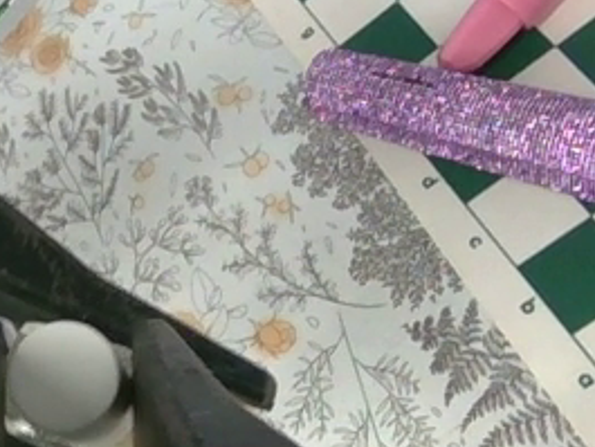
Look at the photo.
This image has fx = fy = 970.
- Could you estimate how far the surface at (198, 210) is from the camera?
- I'd say 20.7in.
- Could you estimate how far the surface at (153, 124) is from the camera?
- I'd say 21.9in.
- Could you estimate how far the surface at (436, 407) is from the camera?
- I'd say 17.7in.
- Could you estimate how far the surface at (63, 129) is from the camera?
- I'd say 23.0in.
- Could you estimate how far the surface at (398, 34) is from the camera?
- I'd say 20.1in.
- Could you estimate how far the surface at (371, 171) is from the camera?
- I'd say 19.5in.
